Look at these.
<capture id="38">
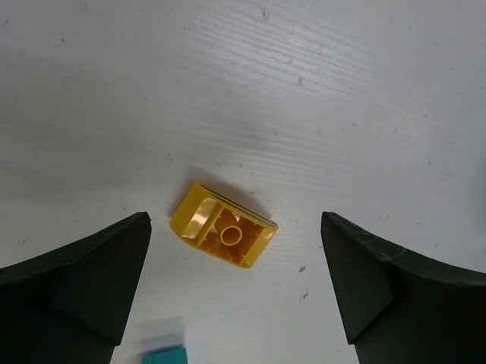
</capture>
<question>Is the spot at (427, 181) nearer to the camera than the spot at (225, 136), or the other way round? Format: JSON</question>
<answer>{"estimate": "spot at (225, 136)"}</answer>
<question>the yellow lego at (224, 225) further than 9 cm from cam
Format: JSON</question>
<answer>{"estimate": true}</answer>
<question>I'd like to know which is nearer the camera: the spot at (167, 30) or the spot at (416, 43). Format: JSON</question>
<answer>{"estimate": "spot at (167, 30)"}</answer>
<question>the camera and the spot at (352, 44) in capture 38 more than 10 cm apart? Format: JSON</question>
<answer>{"estimate": true}</answer>
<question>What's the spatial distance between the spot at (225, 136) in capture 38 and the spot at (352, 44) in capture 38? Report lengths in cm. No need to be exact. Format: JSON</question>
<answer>{"estimate_cm": 9}</answer>
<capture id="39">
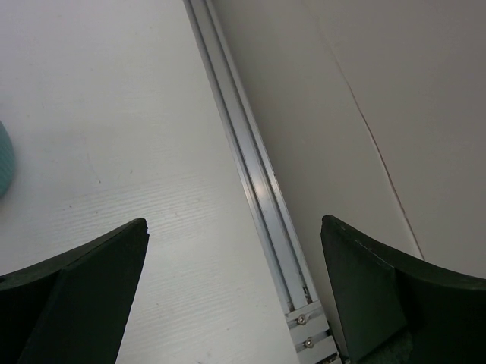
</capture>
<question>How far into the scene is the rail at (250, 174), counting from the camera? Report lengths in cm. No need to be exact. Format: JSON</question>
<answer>{"estimate_cm": 45}</answer>
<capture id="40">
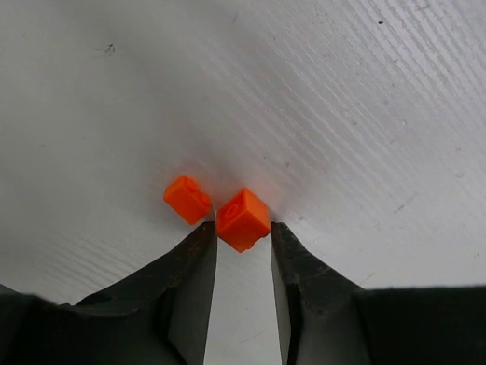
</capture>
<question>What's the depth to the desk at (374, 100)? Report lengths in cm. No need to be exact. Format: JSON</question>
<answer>{"estimate_cm": 13}</answer>
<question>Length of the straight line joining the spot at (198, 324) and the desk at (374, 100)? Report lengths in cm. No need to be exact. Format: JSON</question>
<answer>{"estimate_cm": 9}</answer>
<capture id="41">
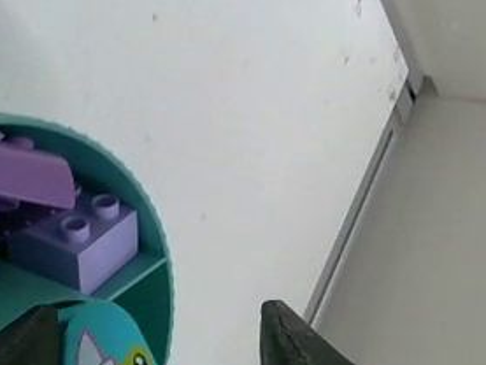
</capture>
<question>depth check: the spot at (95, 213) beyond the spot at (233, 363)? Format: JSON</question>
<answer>{"estimate": false}</answer>
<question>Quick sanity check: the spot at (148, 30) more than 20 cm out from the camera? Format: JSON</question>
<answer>{"estimate": true}</answer>
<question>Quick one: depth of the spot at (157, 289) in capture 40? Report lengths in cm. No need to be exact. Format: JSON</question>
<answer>{"estimate_cm": 8}</answer>
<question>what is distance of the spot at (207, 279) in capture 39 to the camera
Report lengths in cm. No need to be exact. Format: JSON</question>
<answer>{"estimate_cm": 36}</answer>
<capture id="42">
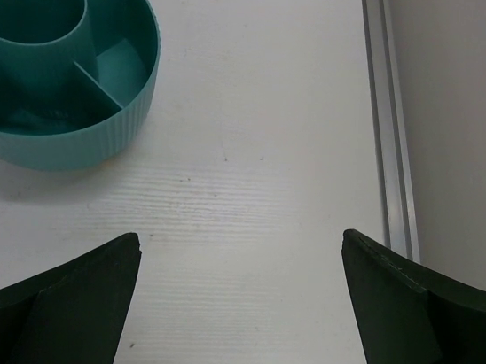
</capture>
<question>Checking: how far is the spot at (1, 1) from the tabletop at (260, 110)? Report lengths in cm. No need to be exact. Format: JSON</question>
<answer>{"estimate_cm": 22}</answer>
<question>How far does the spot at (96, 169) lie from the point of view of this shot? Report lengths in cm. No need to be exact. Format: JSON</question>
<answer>{"estimate_cm": 30}</answer>
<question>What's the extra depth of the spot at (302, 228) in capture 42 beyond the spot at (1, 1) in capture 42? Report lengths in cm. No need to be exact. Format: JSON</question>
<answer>{"estimate_cm": 13}</answer>
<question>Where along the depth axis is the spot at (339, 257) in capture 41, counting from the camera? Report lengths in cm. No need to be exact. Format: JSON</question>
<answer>{"estimate_cm": 60}</answer>
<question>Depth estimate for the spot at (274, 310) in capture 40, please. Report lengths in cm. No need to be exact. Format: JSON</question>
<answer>{"estimate_cm": 18}</answer>
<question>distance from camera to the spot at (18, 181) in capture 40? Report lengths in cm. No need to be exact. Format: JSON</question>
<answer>{"estimate_cm": 14}</answer>
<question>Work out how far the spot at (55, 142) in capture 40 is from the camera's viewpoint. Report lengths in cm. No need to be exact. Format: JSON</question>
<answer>{"estimate_cm": 13}</answer>
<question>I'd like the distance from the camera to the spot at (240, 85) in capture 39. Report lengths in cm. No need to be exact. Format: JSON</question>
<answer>{"estimate_cm": 50}</answer>
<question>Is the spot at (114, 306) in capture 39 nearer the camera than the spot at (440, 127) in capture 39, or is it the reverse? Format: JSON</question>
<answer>{"estimate": "spot at (114, 306) in capture 39"}</answer>
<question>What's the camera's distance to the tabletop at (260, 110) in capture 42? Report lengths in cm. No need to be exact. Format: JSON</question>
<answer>{"estimate_cm": 37}</answer>
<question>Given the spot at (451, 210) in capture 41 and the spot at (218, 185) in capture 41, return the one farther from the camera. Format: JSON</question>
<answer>{"estimate": "spot at (451, 210) in capture 41"}</answer>
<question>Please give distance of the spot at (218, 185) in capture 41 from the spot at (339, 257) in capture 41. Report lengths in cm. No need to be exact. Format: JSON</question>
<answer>{"estimate_cm": 21}</answer>
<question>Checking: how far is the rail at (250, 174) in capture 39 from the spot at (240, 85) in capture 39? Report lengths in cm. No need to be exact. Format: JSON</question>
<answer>{"estimate_cm": 16}</answer>
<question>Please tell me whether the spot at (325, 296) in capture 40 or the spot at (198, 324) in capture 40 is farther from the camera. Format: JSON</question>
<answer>{"estimate": "spot at (198, 324) in capture 40"}</answer>
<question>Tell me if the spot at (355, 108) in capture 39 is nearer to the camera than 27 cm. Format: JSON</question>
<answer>{"estimate": false}</answer>
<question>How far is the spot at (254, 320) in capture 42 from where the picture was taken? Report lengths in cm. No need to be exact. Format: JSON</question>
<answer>{"estimate_cm": 31}</answer>
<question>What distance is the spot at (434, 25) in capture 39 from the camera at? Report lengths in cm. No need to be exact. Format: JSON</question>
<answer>{"estimate_cm": 25}</answer>
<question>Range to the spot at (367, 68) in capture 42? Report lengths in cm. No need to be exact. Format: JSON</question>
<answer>{"estimate_cm": 43}</answer>
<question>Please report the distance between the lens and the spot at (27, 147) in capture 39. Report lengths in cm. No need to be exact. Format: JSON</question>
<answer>{"estimate_cm": 34}</answer>
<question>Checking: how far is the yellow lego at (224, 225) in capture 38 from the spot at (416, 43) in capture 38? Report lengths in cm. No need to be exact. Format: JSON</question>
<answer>{"estimate_cm": 17}</answer>
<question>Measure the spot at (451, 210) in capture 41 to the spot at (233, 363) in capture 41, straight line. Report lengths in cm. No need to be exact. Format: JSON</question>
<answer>{"estimate_cm": 27}</answer>
